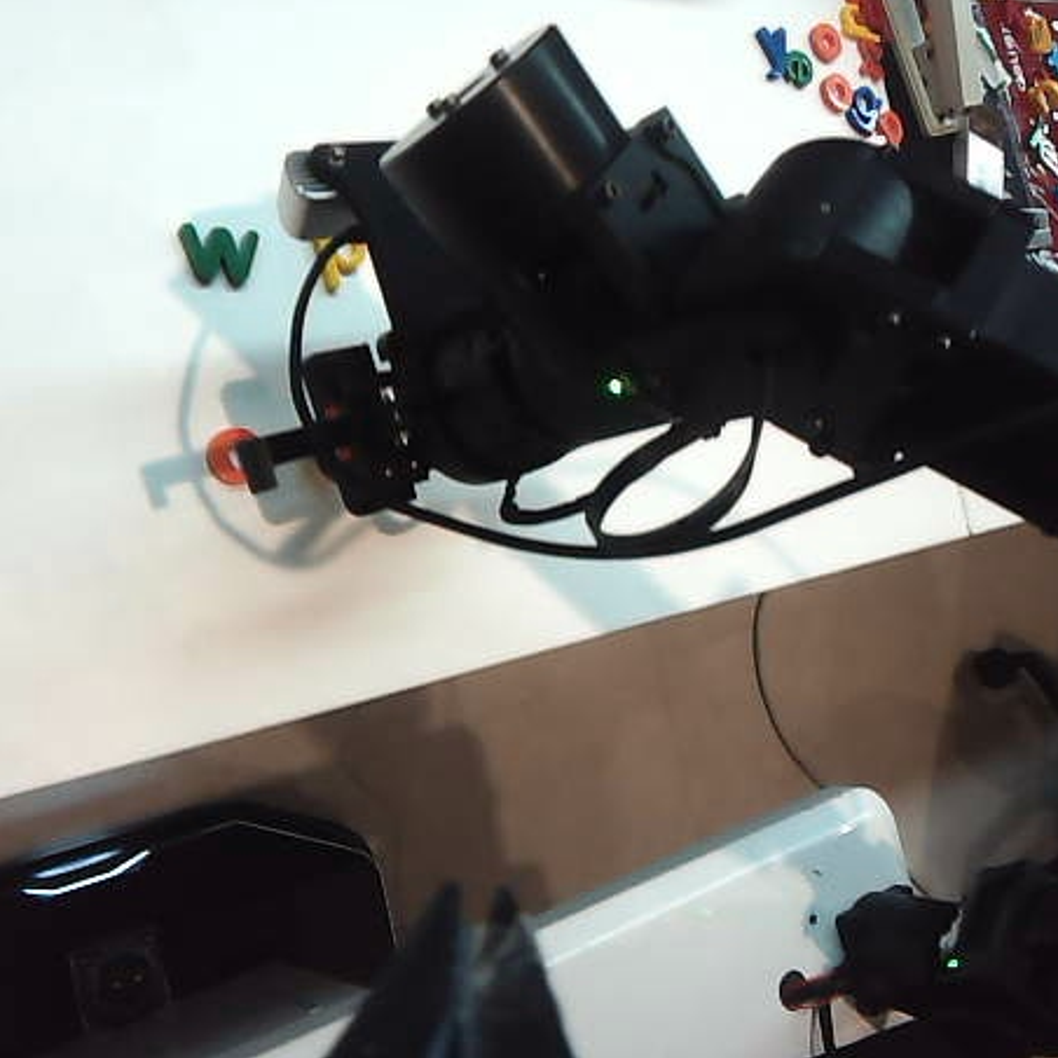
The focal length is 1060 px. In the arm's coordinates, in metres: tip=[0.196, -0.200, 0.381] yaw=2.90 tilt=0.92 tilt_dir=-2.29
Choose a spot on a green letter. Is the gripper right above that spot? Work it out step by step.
Green letter: at (221, 249)
Where the gripper would land: (31, 824)
Offset right in the image: about 0.036 m
Offset up in the image: about 0.235 m
Image right, in the arm's axes = (cos(yaw), sin(yaw)) = (cos(2.90), sin(2.90)) = (-0.971, 0.239)
Image up, in the arm's axes = (-sin(yaw), cos(yaw)) = (-0.239, -0.971)
Move = offset right * image right + offset up * image up = 0.036 * (-0.971, 0.239) + 0.235 * (-0.239, -0.971) = (-0.091, -0.220) m
New position = tip + move = (0.196, -0.200) + (-0.091, -0.220) = (0.105, -0.420) m
Length of the move = sqrt((-0.091)^2 + (-0.220)^2) = 0.238 m
Lined up (within 0.02 m)? 0.238 >= 0.02, so no
